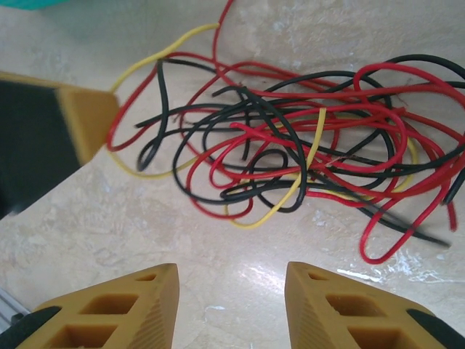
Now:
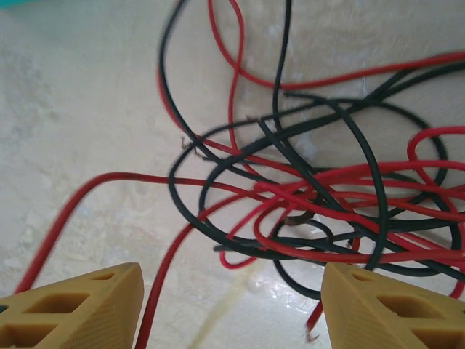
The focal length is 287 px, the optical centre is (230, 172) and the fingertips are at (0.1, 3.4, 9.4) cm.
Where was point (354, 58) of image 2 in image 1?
[343, 48]
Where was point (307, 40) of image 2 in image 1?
[306, 33]
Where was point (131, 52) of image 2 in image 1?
[154, 46]
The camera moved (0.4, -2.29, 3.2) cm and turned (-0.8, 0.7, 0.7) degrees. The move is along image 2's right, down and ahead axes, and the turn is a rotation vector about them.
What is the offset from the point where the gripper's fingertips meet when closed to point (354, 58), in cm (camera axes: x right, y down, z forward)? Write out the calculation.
In image 1: (343, 48)
Lens distortion: small
Corrected for the turn = (343, 48) rotated by (0.8, -0.7, -0.7) degrees = (338, 42)
Disparity in x = 338 − 354 = -16 px
Pixels from centre = 338 − 230 = 108 px
Depth = (focal length × move right − pixels from centre × move ahead) ÷ disparity = (287 × 0.4 − 108 × 3.2) ÷ (-16) = (114.8 − 345.6) ÷ (-16) = -230.8 ÷ (-16) = 14.4 cm
Right of the camera = (x − centre x) × depth ÷ focal length = (354 − 230) × 14.4 ÷ 287 = 6.2 cm
Down from the camera = (y − centre y) × depth ÷ focal length = (58 − 172) × 14.4 ÷ 287 = -5.7 cm
Offset = (right, down, depth) − fingertips = (6.2, -5.7, 14.4) − (0.1, 3.4, 9.4) = (6.1, -9.1, 5.0) cm
Would closing now pinch that exact spot? no
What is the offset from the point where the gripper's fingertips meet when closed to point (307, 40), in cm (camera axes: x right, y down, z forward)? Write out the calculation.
In image 1: (306, 33)
Lens distortion: small, but the parallax is too slight for a reliable depth
Depth by eye ≈ 16.3 cm
Right of the camera = (x − centre x) × depth ÷ focal length = (307 − 230) × 16.3 ÷ 287 = 4.4 cm
Down from the camera = (y − centre y) × depth ÷ focal length = (40 − 172) × 16.3 ÷ 287 = -7.5 cm
Offset = (right, down, depth) − fingertips = (4.4, -7.5, 16.3) − (0.1, 3.4, 9.4) = (4.3, -10.9, 6.9) cm
Would closing now pinch that exact spot? no
